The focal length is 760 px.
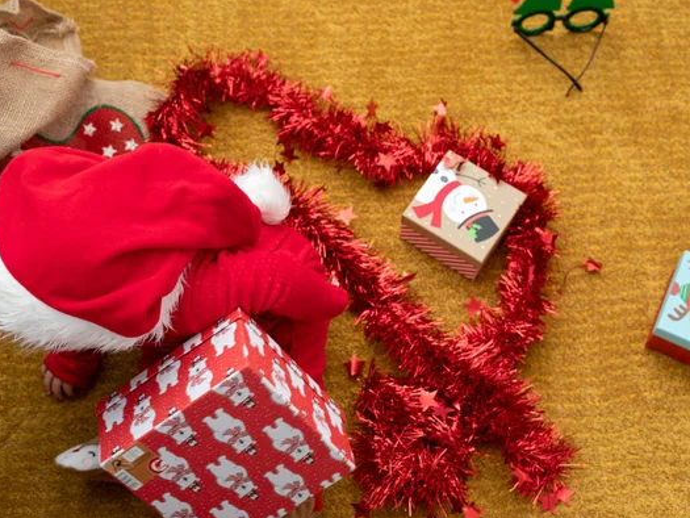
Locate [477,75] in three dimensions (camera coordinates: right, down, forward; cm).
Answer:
(25, -35, 146)

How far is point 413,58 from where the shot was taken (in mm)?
1477

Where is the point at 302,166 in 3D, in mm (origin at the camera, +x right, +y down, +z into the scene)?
(-76, -168, 1377)

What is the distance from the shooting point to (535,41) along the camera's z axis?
1493 mm

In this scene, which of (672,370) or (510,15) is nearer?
(672,370)

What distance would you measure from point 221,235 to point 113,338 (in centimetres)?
17

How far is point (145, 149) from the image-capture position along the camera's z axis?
85 cm

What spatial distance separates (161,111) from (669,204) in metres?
0.92

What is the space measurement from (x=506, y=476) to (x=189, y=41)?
3.20 feet

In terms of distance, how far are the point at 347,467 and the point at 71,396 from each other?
1.67 ft

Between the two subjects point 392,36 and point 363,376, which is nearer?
point 363,376

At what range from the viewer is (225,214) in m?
0.90

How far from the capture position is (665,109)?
1.45 metres

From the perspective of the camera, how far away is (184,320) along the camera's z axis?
3.07ft

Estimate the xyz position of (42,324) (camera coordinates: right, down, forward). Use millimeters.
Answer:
(-335, 72, 838)

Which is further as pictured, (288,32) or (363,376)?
(288,32)

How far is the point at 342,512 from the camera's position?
45.7 inches

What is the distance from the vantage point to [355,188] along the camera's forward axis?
1.36 m

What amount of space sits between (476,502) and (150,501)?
1.63 feet

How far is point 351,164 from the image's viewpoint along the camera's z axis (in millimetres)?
1370

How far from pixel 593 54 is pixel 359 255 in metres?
0.64
